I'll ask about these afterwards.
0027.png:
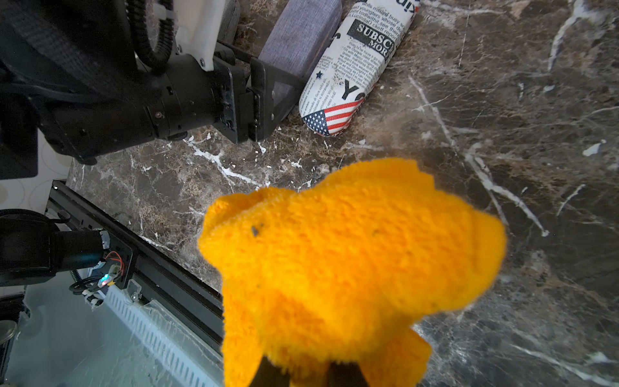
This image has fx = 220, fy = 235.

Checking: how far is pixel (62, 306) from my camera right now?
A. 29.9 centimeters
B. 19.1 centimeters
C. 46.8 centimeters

C. 46.8 centimeters

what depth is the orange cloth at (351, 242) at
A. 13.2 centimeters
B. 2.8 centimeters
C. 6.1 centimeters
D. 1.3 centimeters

C. 6.1 centimeters

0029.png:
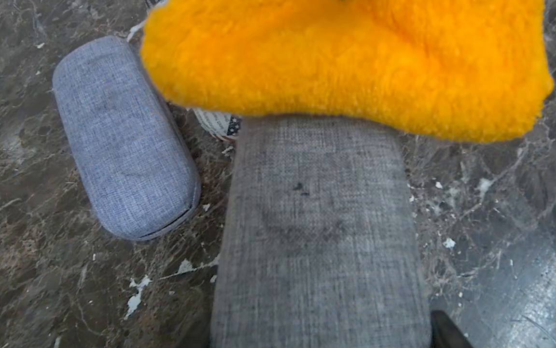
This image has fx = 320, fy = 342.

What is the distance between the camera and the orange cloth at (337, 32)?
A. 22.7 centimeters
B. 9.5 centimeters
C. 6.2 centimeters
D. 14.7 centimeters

B. 9.5 centimeters

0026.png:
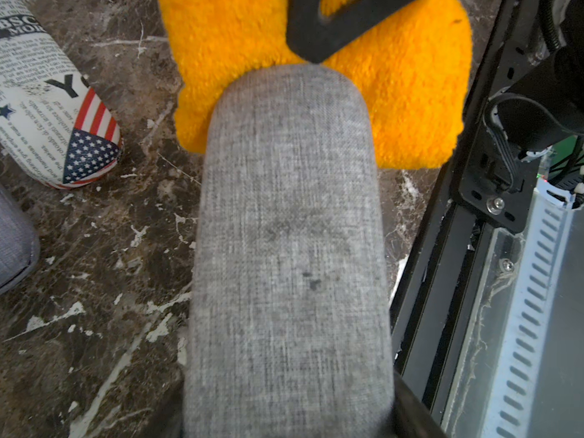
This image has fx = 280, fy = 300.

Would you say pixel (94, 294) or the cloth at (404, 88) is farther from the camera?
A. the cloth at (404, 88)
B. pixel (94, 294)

B. pixel (94, 294)

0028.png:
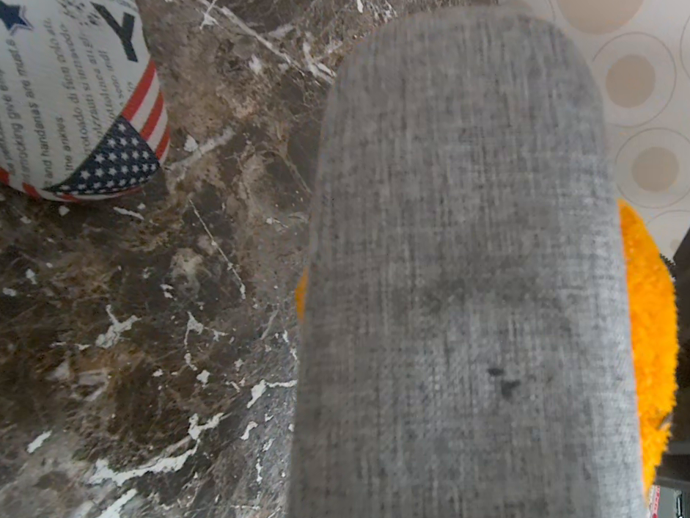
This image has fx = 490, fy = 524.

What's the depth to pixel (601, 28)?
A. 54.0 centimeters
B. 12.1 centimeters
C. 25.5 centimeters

A. 54.0 centimeters

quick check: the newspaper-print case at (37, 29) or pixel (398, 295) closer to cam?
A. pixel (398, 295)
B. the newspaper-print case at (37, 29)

A. pixel (398, 295)

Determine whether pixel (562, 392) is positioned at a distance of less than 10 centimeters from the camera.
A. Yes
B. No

A. Yes

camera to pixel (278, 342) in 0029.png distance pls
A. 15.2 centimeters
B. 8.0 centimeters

B. 8.0 centimeters

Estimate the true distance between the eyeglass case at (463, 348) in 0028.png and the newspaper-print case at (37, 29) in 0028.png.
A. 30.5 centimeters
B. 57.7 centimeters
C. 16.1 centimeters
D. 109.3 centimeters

C. 16.1 centimeters

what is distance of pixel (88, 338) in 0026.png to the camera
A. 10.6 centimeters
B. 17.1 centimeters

B. 17.1 centimeters

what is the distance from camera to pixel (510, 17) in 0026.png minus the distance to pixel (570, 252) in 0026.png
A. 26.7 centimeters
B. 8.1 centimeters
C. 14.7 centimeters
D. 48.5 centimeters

B. 8.1 centimeters

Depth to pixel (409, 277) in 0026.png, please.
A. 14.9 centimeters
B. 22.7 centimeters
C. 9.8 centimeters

B. 22.7 centimeters

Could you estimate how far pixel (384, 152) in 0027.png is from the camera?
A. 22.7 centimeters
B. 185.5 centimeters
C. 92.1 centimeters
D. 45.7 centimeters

A. 22.7 centimeters

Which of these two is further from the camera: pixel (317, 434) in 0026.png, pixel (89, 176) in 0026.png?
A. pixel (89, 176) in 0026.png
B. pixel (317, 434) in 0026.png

A. pixel (89, 176) in 0026.png

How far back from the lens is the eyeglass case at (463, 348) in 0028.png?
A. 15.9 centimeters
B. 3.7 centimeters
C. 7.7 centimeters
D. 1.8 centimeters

C. 7.7 centimeters

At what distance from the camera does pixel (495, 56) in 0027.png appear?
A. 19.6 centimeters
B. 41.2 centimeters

A. 19.6 centimeters

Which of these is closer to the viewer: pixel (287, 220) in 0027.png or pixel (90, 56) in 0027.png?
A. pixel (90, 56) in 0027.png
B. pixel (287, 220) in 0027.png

B. pixel (287, 220) in 0027.png

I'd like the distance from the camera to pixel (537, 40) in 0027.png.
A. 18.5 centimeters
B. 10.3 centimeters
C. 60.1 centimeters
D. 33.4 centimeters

A. 18.5 centimeters

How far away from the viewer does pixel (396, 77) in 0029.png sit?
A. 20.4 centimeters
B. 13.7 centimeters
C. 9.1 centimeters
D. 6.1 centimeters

C. 9.1 centimeters

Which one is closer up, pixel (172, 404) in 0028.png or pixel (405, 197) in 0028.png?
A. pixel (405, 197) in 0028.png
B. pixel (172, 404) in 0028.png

A. pixel (405, 197) in 0028.png

